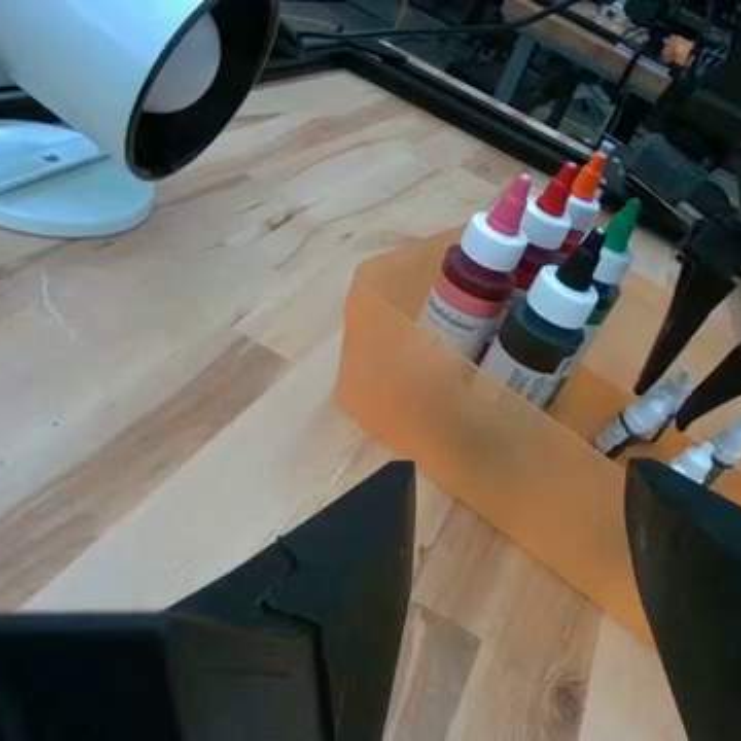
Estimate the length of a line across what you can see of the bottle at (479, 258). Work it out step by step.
Actual size ≈ 3.1 cm
Opposite edges: (454, 247), (514, 274)
Size in pixels = √((514 − 454)² + (274 − 247)²) = 66 px
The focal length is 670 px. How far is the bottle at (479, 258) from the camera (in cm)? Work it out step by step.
Distance = focal length × actual size ÷ size in pixels = 670 × 3.1 ÷ 66 = 31.5 cm
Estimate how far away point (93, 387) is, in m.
0.278
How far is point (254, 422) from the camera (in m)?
0.299
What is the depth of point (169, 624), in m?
0.038
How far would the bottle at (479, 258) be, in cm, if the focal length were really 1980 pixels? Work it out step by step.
Distance = focal length × actual size ÷ size in pixels = 1980 × 3.1 ÷ 66 = 93.0 cm
